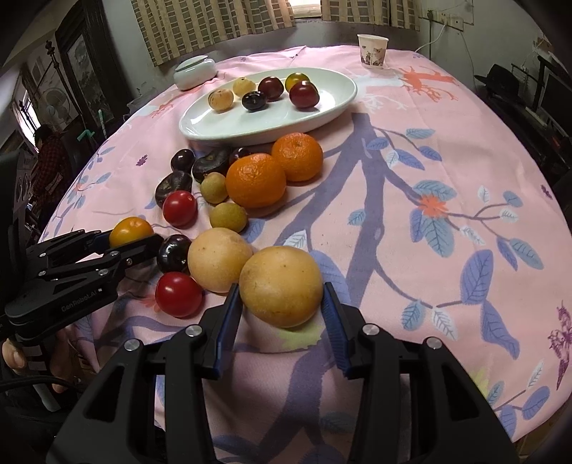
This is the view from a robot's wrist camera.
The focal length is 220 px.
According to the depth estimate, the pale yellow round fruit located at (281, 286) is 102 mm from the camera.
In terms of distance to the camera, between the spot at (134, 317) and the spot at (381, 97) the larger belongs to the spot at (381, 97).
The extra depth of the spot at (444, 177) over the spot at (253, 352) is 52 mm.
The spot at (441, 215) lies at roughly 140 mm from the camera.
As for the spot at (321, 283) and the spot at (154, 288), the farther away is the spot at (154, 288).
